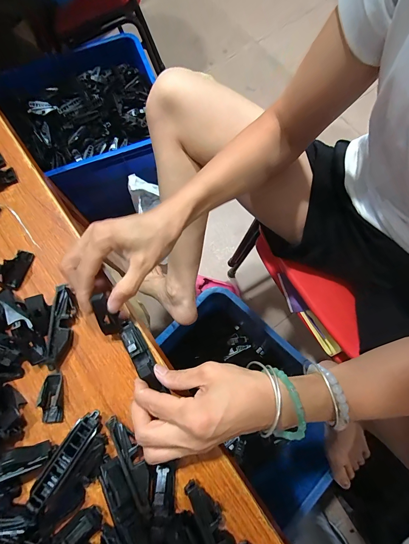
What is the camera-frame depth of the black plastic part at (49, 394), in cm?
24.6
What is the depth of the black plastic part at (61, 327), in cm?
26.0
